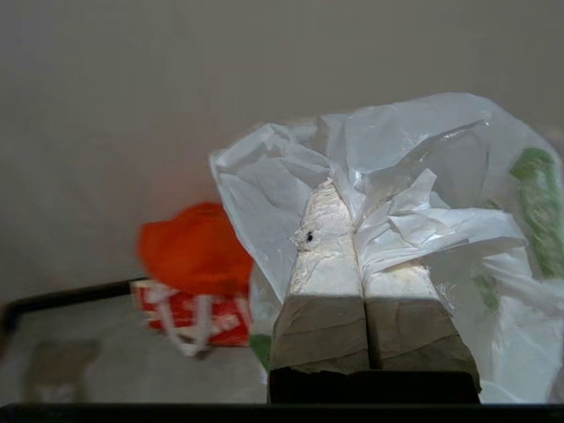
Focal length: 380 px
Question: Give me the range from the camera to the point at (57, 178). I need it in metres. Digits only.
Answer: 0.785

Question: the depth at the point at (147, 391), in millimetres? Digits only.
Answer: 843

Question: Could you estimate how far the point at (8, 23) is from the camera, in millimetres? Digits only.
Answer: 594

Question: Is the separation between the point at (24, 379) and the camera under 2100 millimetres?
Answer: Yes

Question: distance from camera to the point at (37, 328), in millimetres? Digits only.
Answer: 1011

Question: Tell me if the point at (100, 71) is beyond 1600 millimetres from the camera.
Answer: No

